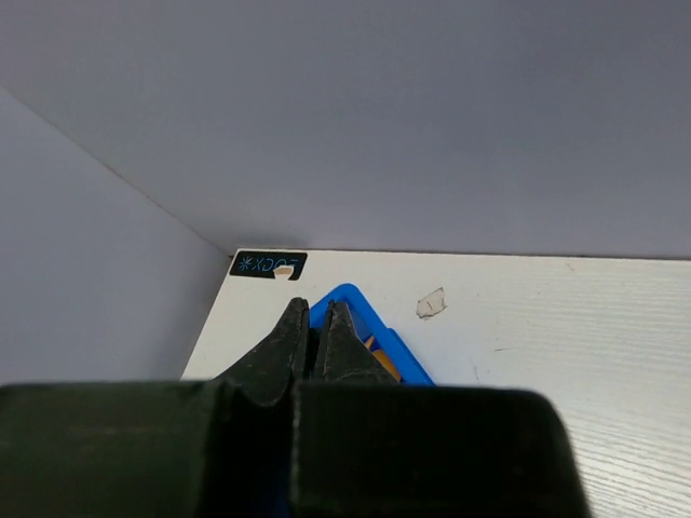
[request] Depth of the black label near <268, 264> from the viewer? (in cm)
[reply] Around 48.7 cm.
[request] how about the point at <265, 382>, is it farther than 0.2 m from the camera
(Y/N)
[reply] N.
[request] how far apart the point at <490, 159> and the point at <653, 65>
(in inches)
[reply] Around 3.7 in.
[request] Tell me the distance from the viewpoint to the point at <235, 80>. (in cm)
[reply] Around 27.7 cm.
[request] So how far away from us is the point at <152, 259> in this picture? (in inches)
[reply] Around 18.9 in.
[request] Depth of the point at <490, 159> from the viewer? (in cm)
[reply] Around 26.8 cm.
